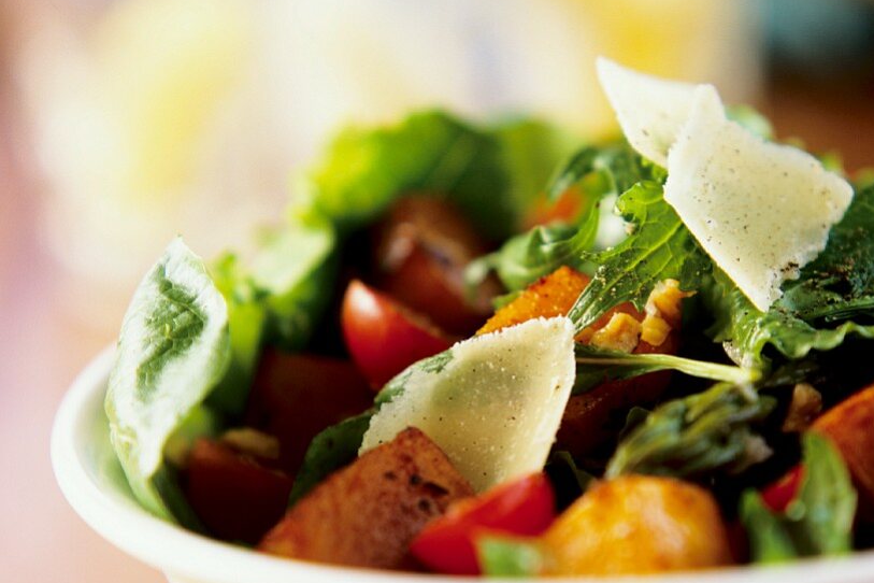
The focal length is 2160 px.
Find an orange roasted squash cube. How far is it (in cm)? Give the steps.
Position in the image: (636, 530)
Edge pixels: (542, 540), (724, 524)
Apparent size = √((724 − 542)² + (540 − 524)²) = 183 px
True size ≈ 2.5 cm
Distance from the camera = focal length × true size / apparent size = 2160 × 2.5 / 183 = 29.5 cm
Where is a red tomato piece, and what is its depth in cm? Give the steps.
Position in the image: (484, 517)
Edge pixels: (416, 558), (552, 488)
Apparent size = √((552 − 416)² + (558 − 488)²) = 153 px
True size ≈ 2.1 cm
Distance from the camera = focal length × true size / apparent size = 2160 × 2.1 / 153 = 29.6 cm
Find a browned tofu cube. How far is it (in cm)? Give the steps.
Position in the image: (370, 507)
Edge pixels: (267, 552), (450, 465)
Apparent size = √((450 − 267)² + (552 − 465)²) = 203 px
True size ≈ 2.9 cm
Distance from the camera = focal length × true size / apparent size = 2160 × 2.9 / 203 = 30.9 cm
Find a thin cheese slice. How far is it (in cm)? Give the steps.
Position in the image: (751, 199)
Edge pixels: (685, 124), (805, 264)
Apparent size = √((805 − 685)² + (264 − 124)²) = 184 px
True size ≈ 2.9 cm
Distance from the camera = focal length × true size / apparent size = 2160 × 2.9 / 184 = 34.0 cm
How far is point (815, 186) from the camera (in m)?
0.348
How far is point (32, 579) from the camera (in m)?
0.470
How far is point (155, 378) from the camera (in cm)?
33.5
